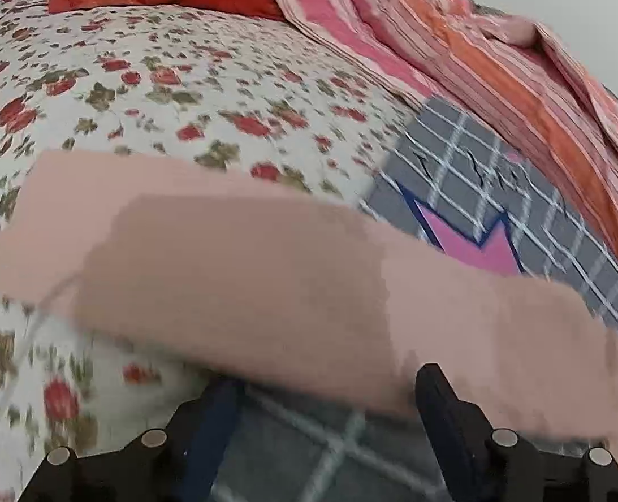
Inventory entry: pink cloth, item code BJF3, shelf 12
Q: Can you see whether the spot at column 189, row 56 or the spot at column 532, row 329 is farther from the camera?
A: the spot at column 189, row 56
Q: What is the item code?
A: The item code is BJF3.
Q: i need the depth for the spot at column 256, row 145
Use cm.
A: 18.3 cm
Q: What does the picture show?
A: A piece of plain pink cloth lies across patterned bedding in front of a gripper's dark fingers.
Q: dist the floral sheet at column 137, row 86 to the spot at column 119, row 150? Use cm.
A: 6.6 cm
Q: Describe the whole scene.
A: A plain pink cloth is stretched across floral fabric and a grey fabric with white grid lines and a pink star. Striped pink and orange fabric is bunched up behind it, near a pale wall. Two dark gripper fingers reach in from the bottom edge.
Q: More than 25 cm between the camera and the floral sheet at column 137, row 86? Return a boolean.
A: false
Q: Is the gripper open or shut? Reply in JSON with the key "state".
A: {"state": "open"}
